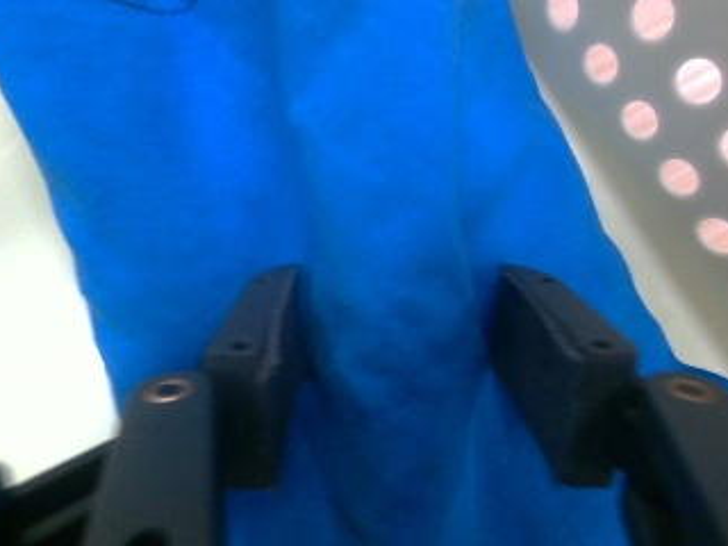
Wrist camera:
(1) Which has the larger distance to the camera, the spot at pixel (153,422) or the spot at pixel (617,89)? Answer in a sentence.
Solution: That's the spot at pixel (617,89).
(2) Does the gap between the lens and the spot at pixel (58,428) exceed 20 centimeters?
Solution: No
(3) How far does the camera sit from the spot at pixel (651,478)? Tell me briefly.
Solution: 6.1 centimeters, roughly.
